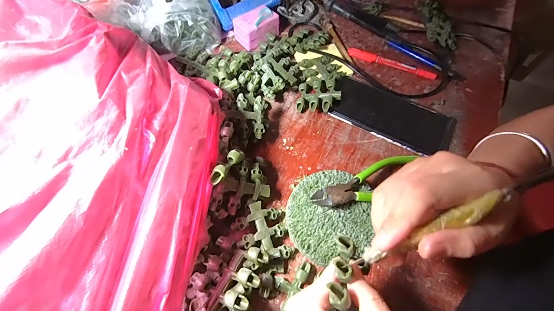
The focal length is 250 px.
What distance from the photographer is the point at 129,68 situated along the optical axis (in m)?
0.22

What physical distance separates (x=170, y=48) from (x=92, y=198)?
30.5cm

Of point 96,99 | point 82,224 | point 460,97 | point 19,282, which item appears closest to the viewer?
point 19,282

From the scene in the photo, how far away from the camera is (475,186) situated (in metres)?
0.16

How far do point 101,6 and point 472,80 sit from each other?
57.3 cm

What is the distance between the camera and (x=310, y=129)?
351 millimetres

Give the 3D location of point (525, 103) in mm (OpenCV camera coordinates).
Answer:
(1489, -310, 1495)

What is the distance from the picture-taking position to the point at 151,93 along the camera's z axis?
0.733ft

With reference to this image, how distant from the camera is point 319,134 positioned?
1.131 feet

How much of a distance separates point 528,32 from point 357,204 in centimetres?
93.3

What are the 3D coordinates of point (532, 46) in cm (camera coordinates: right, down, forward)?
(82.6, -35.2, 80.5)

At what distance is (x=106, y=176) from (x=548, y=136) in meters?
0.45

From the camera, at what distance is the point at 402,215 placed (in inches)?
6.40

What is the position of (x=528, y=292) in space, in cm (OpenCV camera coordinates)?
(19.7, 10.8, 19.5)

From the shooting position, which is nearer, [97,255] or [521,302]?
[97,255]

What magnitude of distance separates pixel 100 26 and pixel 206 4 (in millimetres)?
217

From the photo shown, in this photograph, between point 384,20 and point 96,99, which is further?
point 384,20

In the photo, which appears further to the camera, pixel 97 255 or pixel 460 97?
pixel 460 97

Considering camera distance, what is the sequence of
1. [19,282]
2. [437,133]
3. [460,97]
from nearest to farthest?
1. [19,282]
2. [437,133]
3. [460,97]

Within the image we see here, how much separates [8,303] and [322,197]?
22.8 centimetres

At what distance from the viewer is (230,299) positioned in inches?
8.13

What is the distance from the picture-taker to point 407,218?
6.32 inches

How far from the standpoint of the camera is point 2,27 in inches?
7.26
